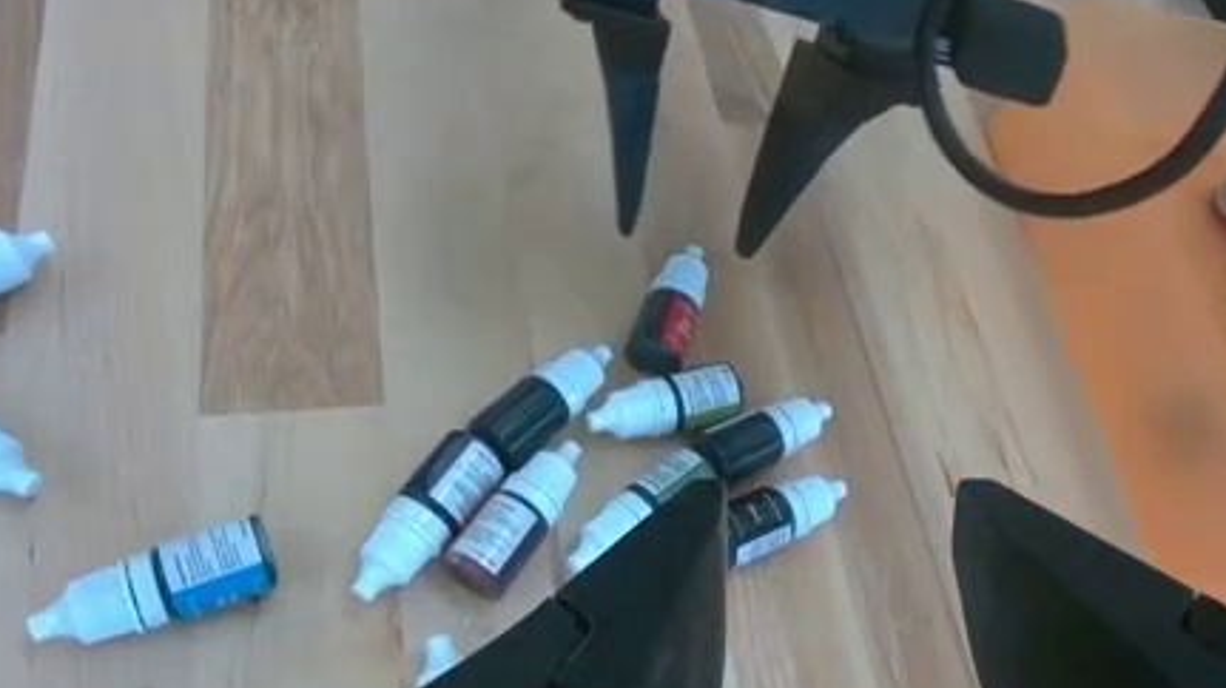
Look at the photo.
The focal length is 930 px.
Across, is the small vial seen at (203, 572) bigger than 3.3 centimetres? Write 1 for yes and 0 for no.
0
